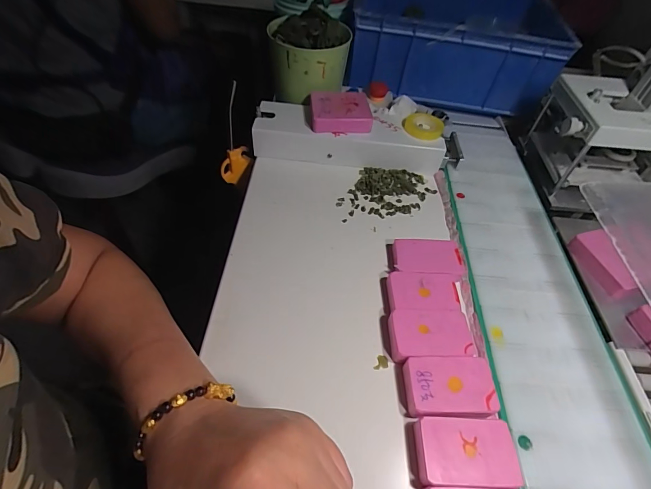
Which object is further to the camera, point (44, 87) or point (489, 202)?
point (44, 87)

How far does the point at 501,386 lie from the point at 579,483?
80mm

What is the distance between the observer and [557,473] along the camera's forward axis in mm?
274

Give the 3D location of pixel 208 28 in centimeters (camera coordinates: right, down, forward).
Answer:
(-34.3, -63.4, 105.9)

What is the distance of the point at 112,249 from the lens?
0.32 meters

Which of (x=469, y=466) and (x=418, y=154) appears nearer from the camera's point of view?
(x=469, y=466)

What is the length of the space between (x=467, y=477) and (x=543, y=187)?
0.40 metres

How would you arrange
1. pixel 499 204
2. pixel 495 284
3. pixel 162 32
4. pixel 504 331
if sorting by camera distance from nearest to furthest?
pixel 504 331 → pixel 495 284 → pixel 499 204 → pixel 162 32

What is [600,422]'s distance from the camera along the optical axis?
299 mm

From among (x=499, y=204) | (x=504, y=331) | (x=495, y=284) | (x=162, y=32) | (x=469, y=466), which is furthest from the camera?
(x=162, y=32)

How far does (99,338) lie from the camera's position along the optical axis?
0.886 feet

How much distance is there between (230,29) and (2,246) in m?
1.02

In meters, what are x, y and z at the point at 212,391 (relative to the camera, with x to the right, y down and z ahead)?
(-0.068, 0.089, 0.218)

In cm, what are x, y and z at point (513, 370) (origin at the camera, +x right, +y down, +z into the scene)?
(17.0, 11.4, 32.5)

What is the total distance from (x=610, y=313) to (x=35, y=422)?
506 millimetres

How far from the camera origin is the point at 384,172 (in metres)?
0.49

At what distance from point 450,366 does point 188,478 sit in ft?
0.73

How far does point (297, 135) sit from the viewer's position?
0.47 metres

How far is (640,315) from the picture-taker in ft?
1.19

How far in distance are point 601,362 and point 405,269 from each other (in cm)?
19.8

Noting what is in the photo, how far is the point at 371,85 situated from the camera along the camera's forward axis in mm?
558

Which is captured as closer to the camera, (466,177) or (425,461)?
(425,461)

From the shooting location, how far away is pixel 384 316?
361 mm
